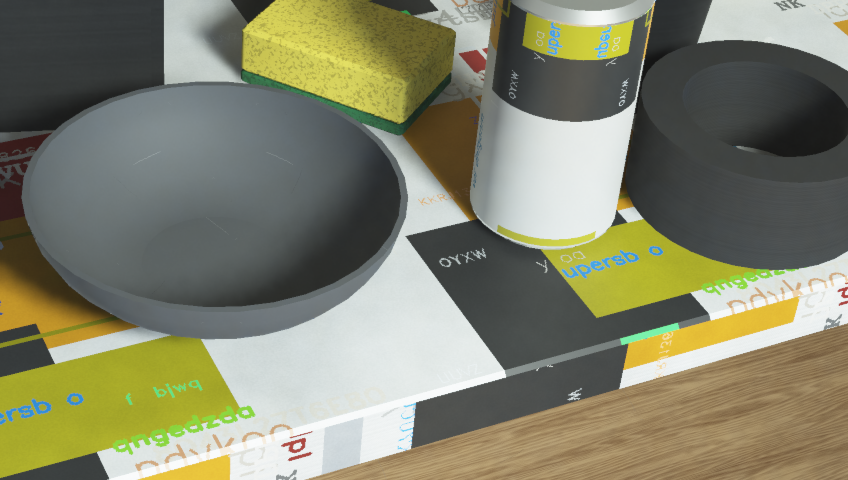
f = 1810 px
### Give me the range from the camera to point [200, 277]. Answer in mm.
about 756 millimeters

### Depth-wise, which is further back, the sponge seen at [351, 58] or point [759, 381]?
point [759, 381]

### Depth to point [512, 235], please. Answer in mm.
about 791 millimeters

### What is the depth value of point [61, 39]? Answer in mm.
about 807 millimeters

### How far off is point [185, 295] from whoever took this picture? Answer in mm.
about 746 millimeters

